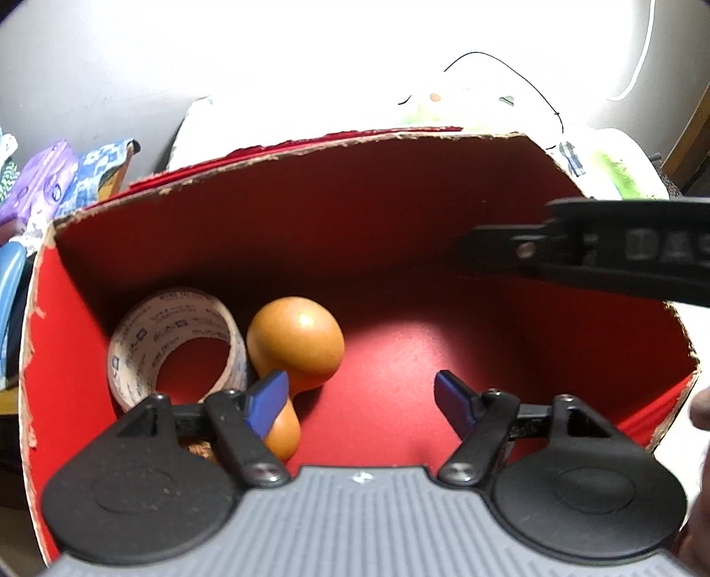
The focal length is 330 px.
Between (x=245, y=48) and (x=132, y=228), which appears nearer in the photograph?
(x=132, y=228)

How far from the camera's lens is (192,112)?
0.404 meters

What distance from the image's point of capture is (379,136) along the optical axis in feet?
0.508

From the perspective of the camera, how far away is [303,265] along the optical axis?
0.214 m

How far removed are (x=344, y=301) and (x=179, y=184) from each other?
0.490ft

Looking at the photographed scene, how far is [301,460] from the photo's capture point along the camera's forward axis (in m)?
0.181

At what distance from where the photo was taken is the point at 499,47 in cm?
49.0

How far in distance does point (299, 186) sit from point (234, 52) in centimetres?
44.9

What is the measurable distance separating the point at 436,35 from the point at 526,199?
1.582 feet

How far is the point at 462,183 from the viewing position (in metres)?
0.206

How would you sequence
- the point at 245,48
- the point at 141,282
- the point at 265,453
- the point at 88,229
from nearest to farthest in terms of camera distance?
the point at 265,453 < the point at 88,229 < the point at 141,282 < the point at 245,48

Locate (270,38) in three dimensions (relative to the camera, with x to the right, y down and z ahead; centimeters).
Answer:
(-15.4, -41.4, 39.7)

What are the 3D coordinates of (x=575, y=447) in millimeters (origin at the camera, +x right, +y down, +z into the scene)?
(49, 35, 59)

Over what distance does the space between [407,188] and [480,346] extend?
0.130 meters

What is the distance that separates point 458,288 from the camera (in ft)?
0.871

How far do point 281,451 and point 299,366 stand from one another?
0.156 ft

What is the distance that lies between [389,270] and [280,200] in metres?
0.119

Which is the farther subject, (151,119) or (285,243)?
(151,119)

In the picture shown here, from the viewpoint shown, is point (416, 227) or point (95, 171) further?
point (95, 171)

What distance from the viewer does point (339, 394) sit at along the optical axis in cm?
20.8

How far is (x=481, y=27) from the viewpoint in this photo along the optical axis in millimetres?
448

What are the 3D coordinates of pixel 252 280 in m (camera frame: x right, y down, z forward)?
(-0.073, -0.010, 0.205)

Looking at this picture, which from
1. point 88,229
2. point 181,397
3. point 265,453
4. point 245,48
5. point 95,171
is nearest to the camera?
point 265,453
